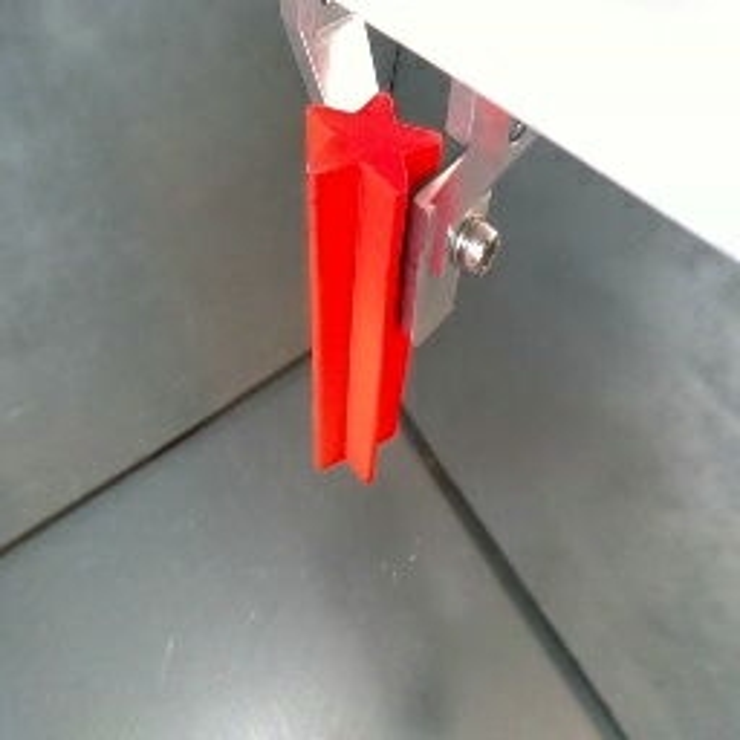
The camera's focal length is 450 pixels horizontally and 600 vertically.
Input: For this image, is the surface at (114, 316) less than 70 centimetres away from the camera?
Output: yes
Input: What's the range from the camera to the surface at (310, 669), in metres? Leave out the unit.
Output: 0.240
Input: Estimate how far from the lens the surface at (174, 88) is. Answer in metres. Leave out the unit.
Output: 0.278
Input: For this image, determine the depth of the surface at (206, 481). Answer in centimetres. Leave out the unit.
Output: 29.0
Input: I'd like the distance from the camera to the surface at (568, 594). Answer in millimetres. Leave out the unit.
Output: 238
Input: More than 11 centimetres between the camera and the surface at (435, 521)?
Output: yes
